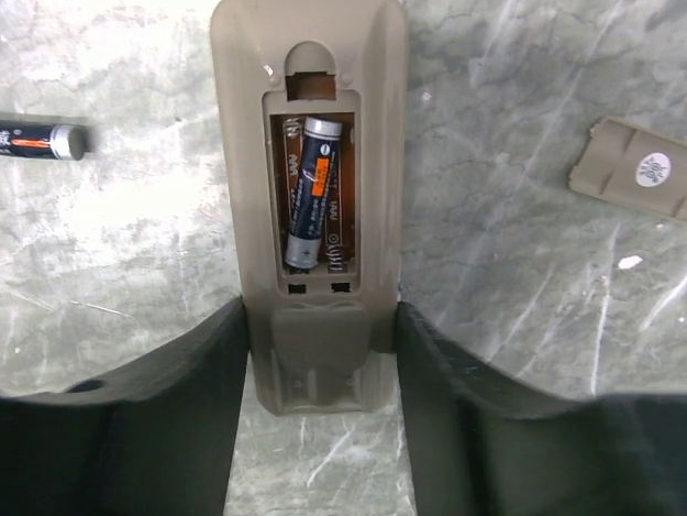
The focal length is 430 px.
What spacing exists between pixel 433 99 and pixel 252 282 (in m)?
0.08

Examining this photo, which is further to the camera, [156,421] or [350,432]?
[350,432]

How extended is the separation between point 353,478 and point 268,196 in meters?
0.14

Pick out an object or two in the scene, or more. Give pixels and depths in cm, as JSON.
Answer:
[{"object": "remote", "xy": [240, 157], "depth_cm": 10.9}, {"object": "battery", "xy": [311, 190], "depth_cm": 11.4}]

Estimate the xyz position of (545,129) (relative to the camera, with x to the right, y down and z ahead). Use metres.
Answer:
(0.063, -0.040, 0.133)

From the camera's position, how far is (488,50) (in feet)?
0.40

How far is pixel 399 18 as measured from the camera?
98 millimetres

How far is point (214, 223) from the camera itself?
139mm

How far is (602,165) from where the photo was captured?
136 mm

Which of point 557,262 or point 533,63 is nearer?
point 533,63

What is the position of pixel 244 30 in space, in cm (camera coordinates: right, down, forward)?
(-2.2, -5.1, 9.7)

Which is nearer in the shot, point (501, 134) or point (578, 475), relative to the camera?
point (578, 475)

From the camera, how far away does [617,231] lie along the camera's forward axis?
0.15m

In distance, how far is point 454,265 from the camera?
0.15m

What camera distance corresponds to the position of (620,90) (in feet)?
0.42

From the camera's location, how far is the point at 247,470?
0.614 ft

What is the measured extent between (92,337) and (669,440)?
0.17 m

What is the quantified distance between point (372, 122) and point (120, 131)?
7.6 cm
